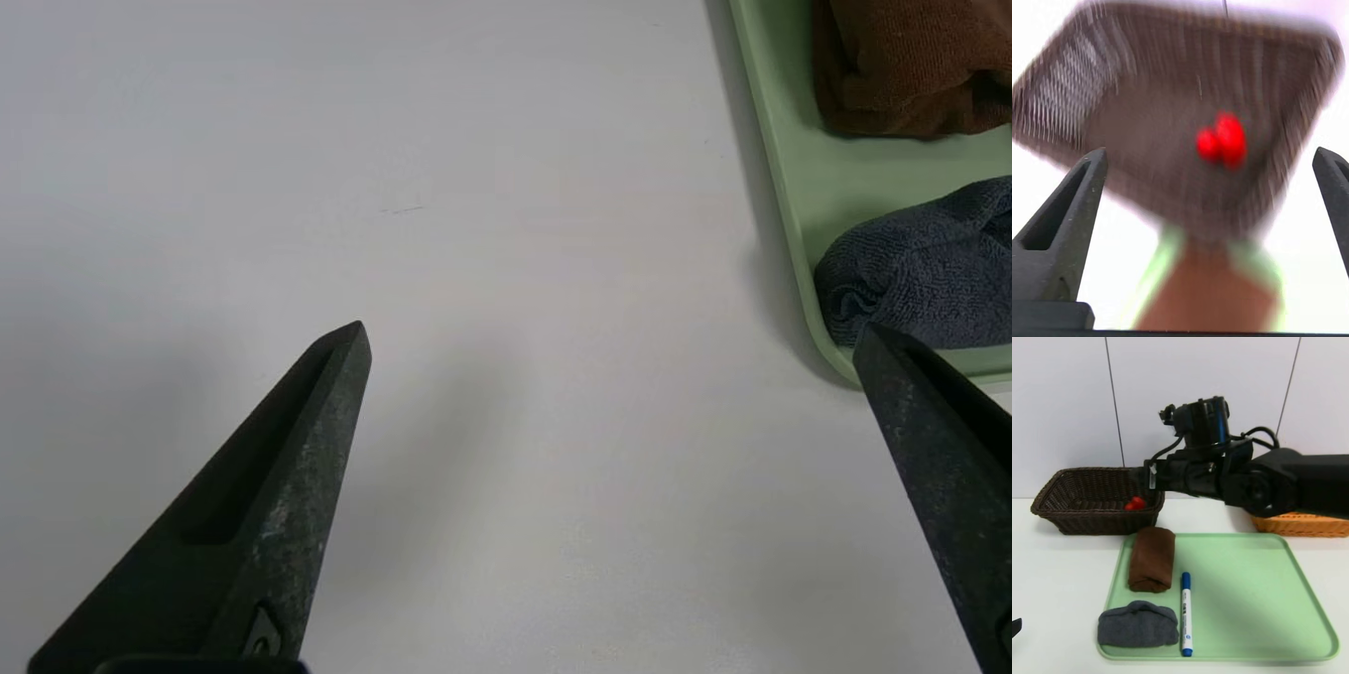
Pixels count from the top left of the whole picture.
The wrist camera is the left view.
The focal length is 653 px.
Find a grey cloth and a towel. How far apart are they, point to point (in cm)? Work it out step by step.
Grey cloth: at (988, 263), depth ~ 22.3 cm
Towel: at (922, 64), depth ~ 24.4 cm
Gap across the image ~ 7.9 cm
Depth gap = 24.4 - 22.3 = 2.1 cm
Straight-line distance = sqrt(gap across the image**2 + depth gap**2) = sqrt(7.9**2 + 2.1**2) = 8.2 cm
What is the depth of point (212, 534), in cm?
7.4
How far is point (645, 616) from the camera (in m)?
0.226
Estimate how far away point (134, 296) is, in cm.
22.7
